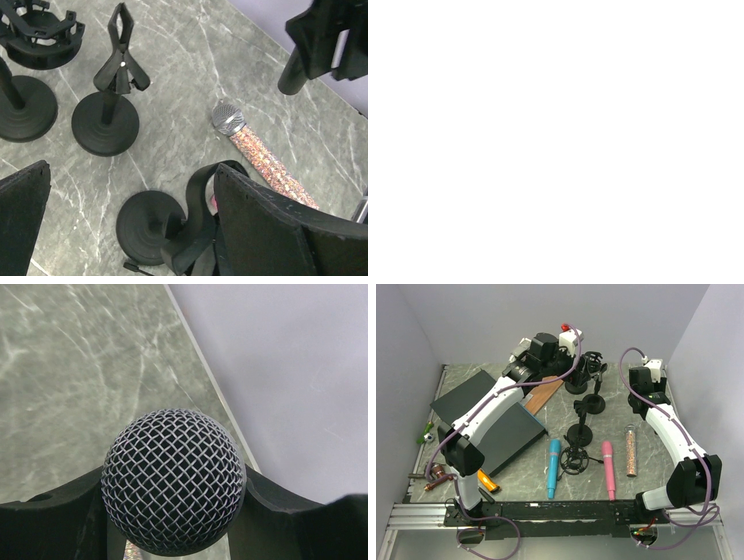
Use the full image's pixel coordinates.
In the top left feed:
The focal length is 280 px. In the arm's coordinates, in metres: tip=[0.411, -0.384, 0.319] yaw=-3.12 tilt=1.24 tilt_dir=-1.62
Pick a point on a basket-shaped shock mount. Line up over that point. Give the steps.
Basket-shaped shock mount: pixel (43, 59)
Where the gripper would land: (103, 211)
Gap right in the image ≈ -0.079 m
Gap up in the image ≈ 0.138 m
Image right, in the arm's axes = (cos(yaw), sin(yaw)) = (cos(-3.12), sin(-3.12)) = (-1.000, -0.022)
Image up, in the arm's axes = (-sin(yaw), cos(yaw)) = (0.022, -1.000)
Move = gap right × image right + gap up × image up = -0.079 × (-1.000, -0.022) + 0.138 × (0.022, -1.000) = (0.082, -0.136) m
Target = tip + move = (0.411, -0.384) + (0.082, -0.136) = (0.493, -0.520) m
Length of the move = √(0.082² + (-0.136)²) = 0.159 m
Lined up before moving (within 0.02 m)? 0.159 ≥ 0.02, so no
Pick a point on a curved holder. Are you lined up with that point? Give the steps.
Curved holder: pixel (154, 227)
Where the gripper would land: (103, 211)
Gap right in the image ≈ 0.076 m
Gap up in the image ≈ -0.023 m
Image right, in the arm's axes = (cos(yaw), sin(yaw)) = (cos(-3.12), sin(-3.12)) = (-1.000, -0.022)
Image up, in the arm's axes = (-sin(yaw), cos(yaw)) = (0.022, -1.000)
Move = gap right × image right + gap up × image up = 0.076 × (-1.000, -0.022) + (-0.023) × (0.022, -1.000) = (-0.077, 0.021) m
Target = tip + move = (0.411, -0.384) + (-0.077, 0.021) = (0.334, -0.363) m
Length of the move = √((-0.077)² + 0.021²) = 0.080 m
Lined up (within 0.02 m)? 0.080 ≥ 0.02, so no
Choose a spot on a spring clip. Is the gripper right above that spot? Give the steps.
Spring clip: pixel (125, 60)
Where the gripper would land: (103, 211)
Gap right in the image ≈ 0.001 m
Gap up in the image ≈ 0.113 m
Image right, in the arm's axes = (cos(yaw), sin(yaw)) = (cos(-3.12), sin(-3.12)) = (-1.000, -0.022)
Image up, in the arm's axes = (-sin(yaw), cos(yaw)) = (0.022, -1.000)
Move = gap right × image right + gap up × image up = 0.001 × (-1.000, -0.022) + 0.113 × (0.022, -1.000) = (0.001, -0.113) m
Target = tip + move = (0.411, -0.384) + (0.001, -0.113) = (0.412, -0.497) m
Length of the move = √(0.001² + (-0.113)²) = 0.113 m
Lined up (within 0.02 m)? 0.113 ≥ 0.02, so no
